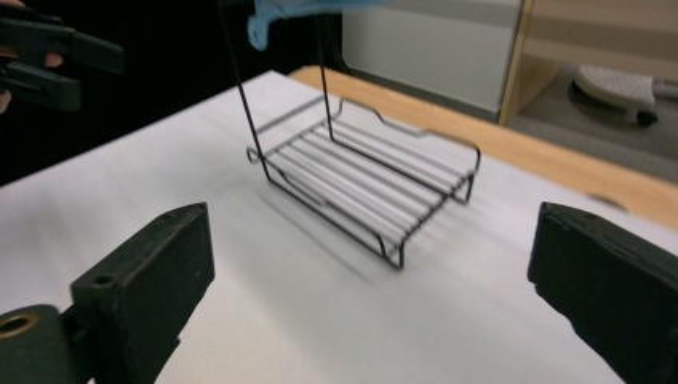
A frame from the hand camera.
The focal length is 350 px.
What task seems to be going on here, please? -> It looks as if a robot is handling a soft cloth-like item at a wire rack, perhaps to hang it or take it off.
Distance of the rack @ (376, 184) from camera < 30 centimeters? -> no
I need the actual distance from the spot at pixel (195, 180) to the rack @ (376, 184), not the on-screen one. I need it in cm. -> 22.2
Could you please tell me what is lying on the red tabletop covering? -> The covering is white, not red.
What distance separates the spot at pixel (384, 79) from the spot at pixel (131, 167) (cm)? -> 151.6
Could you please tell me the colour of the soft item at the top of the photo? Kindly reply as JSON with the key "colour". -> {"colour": "blue"}
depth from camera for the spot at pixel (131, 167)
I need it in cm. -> 46.4
